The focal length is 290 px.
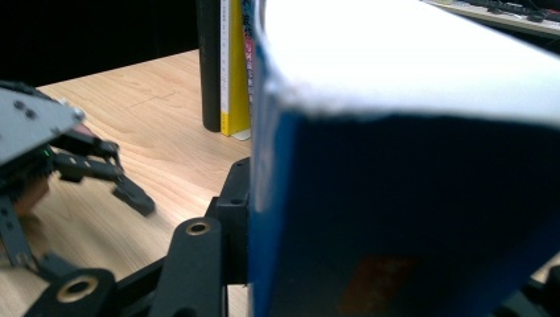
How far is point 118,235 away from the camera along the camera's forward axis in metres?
0.275

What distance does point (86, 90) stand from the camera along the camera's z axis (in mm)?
494

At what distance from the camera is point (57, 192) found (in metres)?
0.311

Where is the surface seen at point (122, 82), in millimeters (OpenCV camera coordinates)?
(-294, -142, 533)

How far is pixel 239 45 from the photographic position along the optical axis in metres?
0.351

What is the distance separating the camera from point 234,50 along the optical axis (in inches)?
13.90

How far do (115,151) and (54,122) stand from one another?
3.01 inches

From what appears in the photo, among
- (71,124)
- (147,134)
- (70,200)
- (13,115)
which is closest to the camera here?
(13,115)

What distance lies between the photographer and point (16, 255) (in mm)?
193

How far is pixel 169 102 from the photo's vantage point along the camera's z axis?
49.6cm

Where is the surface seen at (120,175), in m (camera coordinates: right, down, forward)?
(-0.137, 0.014, 0.246)

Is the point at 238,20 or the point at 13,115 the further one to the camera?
the point at 238,20

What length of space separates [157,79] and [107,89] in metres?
0.090

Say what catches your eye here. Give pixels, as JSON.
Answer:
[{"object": "cover", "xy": [398, 218]}]

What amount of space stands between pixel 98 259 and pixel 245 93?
0.260 m

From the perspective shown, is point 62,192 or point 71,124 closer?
point 71,124

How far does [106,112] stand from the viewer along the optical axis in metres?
0.446

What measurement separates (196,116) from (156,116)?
0.061 meters
